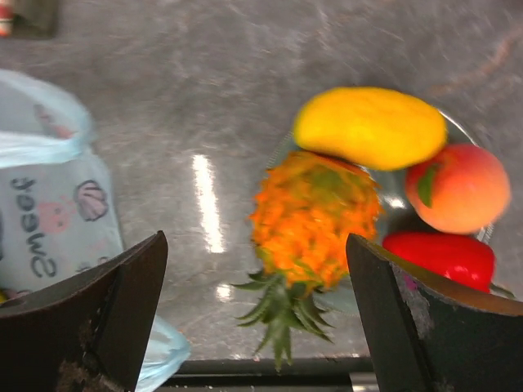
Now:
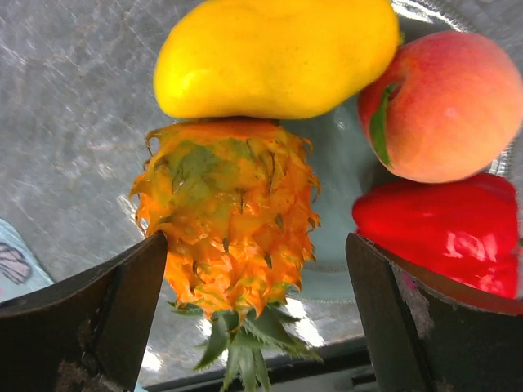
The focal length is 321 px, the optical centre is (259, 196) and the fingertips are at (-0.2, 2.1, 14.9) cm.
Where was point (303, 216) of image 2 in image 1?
[367, 233]
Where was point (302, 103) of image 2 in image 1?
[383, 159]
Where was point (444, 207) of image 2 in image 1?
[449, 247]
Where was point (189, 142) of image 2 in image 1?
[321, 166]
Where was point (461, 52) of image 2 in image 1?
[481, 157]
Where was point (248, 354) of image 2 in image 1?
[282, 327]
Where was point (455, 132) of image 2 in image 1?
[471, 199]
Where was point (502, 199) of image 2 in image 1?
[486, 252]
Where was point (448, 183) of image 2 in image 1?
[453, 234]
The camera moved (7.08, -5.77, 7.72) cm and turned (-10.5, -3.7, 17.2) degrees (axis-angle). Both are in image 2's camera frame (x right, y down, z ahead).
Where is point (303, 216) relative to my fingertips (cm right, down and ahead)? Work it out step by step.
In image 1: (367, 233)
Lens distortion: small
Without the rotation = (367, 233) rotated by (10.5, 3.7, -17.2) degrees = (388, 137)
Disparity in x = 388 - 303 = 85 px
Pixels from centre = 388 - 259 = 129 px
Depth = (focal length * move right - pixels from centre * move ahead) / disparity = (321 * 7.08 - 129 * 7.72) / 85 = (2272.68 - 995.88) / 85 = 1276.8 / 85 = 15.0 cm
Right of the camera = (x - centre x) * depth / focal length = (303 - 259) * 15.0 / 321 = 2.1 cm
Down from the camera = (y - centre y) * depth / focal length = (216 - 196) * 15.0 / 321 = 0.9 cm
Offset = (right, down, depth) - fingertips = (2.1, 0.9, 15.0) - (-0.2, 2.1, 14.9) = (2.3, -1.2, 0.1) cm
Is that point where the fingertips would close? maybe
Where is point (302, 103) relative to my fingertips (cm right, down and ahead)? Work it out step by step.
In image 1: (383, 159)
Lens distortion: small
Without the rotation = (383, 159) rotated by (10.5, 3.7, -17.2) degrees = (387, 55)
Disparity in x = 387 - 302 = 85 px
Pixels from centre = 387 - 259 = 128 px
Depth = (focal length * move right - pixels from centre * move ahead) / disparity = (321 * 7.08 - 128 * 7.72) / 85 = (2272.68 - 988.16) / 85 = 1284.52 / 85 = 15.1 cm
Right of the camera = (x - centre x) * depth / focal length = (302 - 259) * 15.1 / 321 = 2.0 cm
Down from the camera = (y - centre y) * depth / focal length = (103 - 196) * 15.1 / 321 = -4.4 cm
Offset = (right, down, depth) - fingertips = (2.0, -4.4, 15.1) - (-0.2, 2.1, 14.9) = (2.2, -6.5, 0.2) cm
Is that point where the fingertips would close? no
